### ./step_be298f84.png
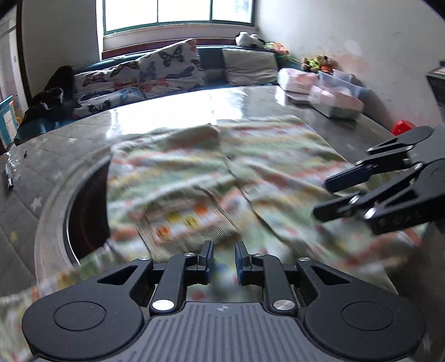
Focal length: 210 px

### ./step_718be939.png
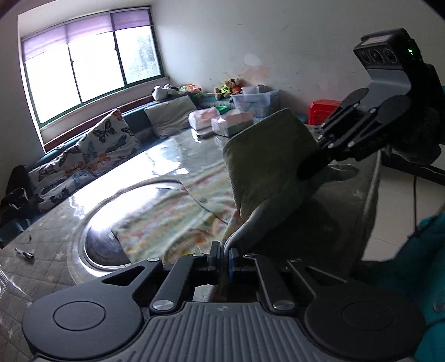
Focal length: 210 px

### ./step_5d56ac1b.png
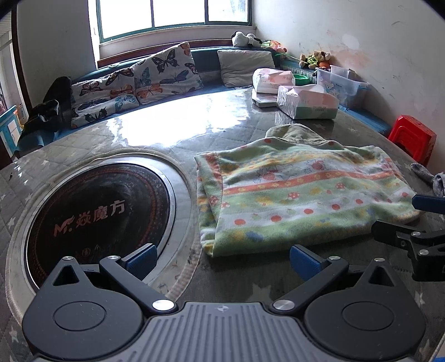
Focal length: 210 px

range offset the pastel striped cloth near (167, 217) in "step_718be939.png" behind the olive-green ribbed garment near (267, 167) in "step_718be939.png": 5.5 inches
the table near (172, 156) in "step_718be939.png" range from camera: 23.3 inches
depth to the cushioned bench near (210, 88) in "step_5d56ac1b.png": 64.5 inches
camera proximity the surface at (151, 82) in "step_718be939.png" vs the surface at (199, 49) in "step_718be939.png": The surface at (199, 49) in "step_718be939.png"
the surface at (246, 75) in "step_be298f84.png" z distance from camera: 66.8 inches
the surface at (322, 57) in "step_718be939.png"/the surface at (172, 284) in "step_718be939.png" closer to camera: The surface at (172, 284) in "step_718be939.png"
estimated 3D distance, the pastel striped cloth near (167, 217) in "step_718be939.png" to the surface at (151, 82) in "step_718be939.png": 116.8 inches
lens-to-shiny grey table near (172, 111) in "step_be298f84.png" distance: 15.0 inches
